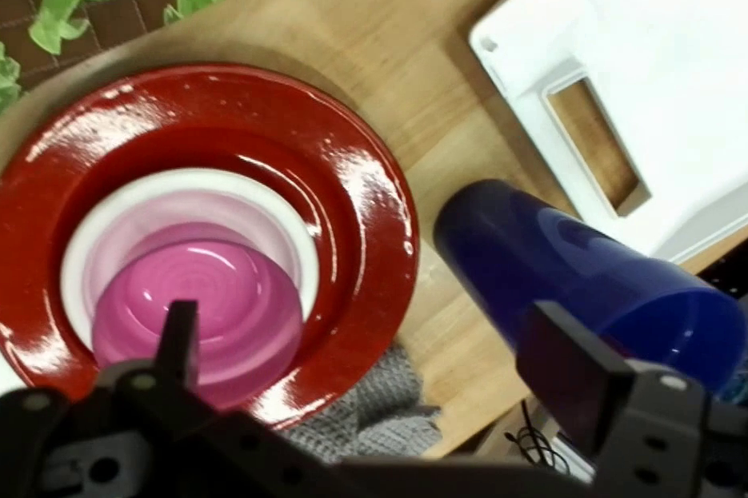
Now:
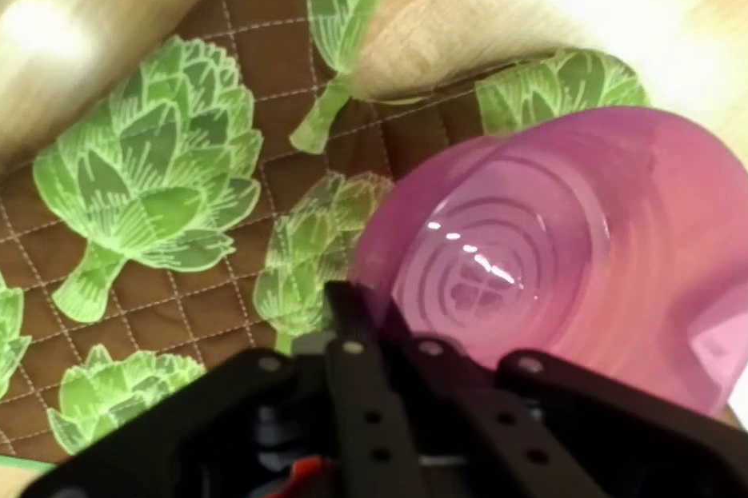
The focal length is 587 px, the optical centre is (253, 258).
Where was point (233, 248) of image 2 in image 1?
out of view
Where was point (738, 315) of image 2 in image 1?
out of view
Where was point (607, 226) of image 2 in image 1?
out of view
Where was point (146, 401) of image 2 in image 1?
out of view
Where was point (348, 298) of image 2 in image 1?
on the gripper
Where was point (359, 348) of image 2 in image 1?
on the gripper
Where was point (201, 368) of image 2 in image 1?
out of view
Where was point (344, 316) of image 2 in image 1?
on the gripper
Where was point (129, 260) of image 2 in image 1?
out of view
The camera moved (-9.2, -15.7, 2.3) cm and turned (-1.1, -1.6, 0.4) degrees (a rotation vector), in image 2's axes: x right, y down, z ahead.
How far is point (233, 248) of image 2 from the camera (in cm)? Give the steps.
Match in image 1: out of view, so can't triangulate
Depth ≈ 21.0 cm
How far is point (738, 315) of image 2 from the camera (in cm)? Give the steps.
Match in image 1: out of view, so can't triangulate
Depth ≈ 16.6 cm
